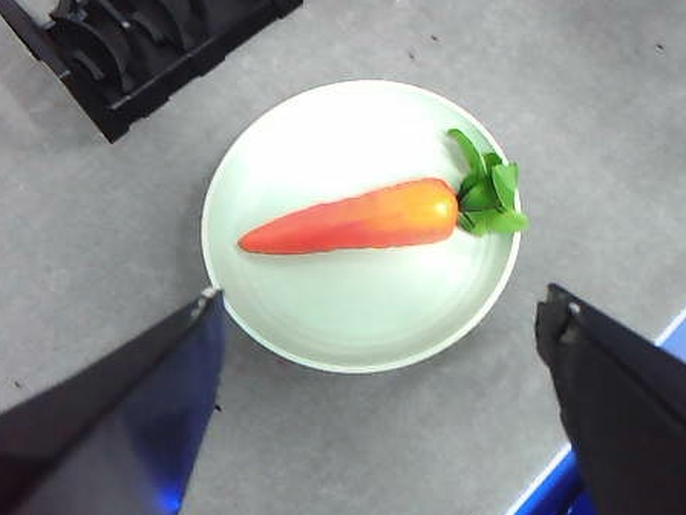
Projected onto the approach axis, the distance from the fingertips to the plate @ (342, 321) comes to 252 mm.
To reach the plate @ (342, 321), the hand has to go left.
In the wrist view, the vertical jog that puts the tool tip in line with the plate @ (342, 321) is 164 mm down.
